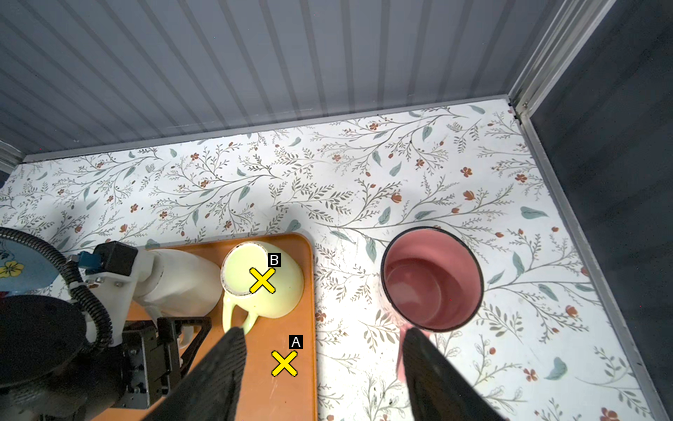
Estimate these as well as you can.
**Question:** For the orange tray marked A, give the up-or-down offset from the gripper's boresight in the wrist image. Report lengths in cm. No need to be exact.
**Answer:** down by 21

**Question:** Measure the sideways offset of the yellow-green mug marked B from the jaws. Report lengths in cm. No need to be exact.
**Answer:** left by 7

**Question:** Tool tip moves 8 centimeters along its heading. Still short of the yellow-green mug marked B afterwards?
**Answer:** yes

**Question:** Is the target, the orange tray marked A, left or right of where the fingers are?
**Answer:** left

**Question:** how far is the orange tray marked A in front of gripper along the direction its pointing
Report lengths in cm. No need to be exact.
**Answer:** 12

